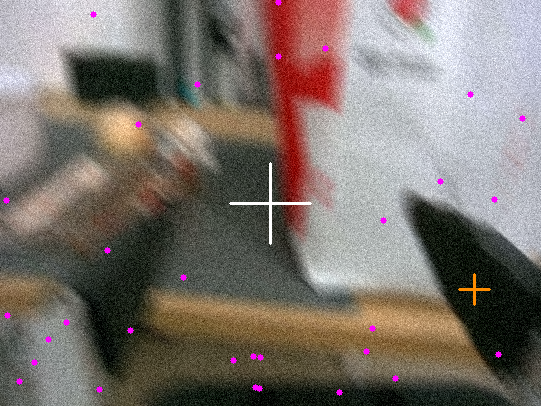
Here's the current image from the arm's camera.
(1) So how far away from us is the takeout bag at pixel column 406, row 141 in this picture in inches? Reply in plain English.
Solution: In this image, the depth of the takeout bag at pixel column 406, row 141 is roughly 9 inches.
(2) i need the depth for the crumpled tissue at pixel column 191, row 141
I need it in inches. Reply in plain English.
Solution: In camera coordinates, the crumpled tissue at pixel column 191, row 141 has a depth of 18 inches.
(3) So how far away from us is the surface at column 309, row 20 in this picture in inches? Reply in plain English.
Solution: The scene depth at the surface at column 309, row 20 is 8 inches.
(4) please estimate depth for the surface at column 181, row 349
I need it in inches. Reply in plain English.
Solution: The depth of the surface at column 181, row 349 is 45 inches.
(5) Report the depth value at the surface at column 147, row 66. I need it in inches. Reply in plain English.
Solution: The surface at column 147, row 66 sits 29 inches from the camera.
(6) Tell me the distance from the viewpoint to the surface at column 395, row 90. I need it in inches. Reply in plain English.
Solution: Looking through the camera, the surface at column 395, row 90 is about 8 inches away.
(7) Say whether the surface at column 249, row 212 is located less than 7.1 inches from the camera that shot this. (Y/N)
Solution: N.
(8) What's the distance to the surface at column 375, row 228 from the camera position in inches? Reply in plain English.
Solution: The image puts the surface at column 375, row 228 at a depth of 10 inches.
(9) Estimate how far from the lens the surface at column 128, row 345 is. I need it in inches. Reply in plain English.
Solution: Along the camera's viewing axis, the surface at column 128, row 345 is 3 inches out.
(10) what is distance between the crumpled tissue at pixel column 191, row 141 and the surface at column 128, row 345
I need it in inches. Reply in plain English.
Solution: Taking depth into account, the crumpled tissue at pixel column 191, row 141 and the surface at column 128, row 345 are 15 inches apart.
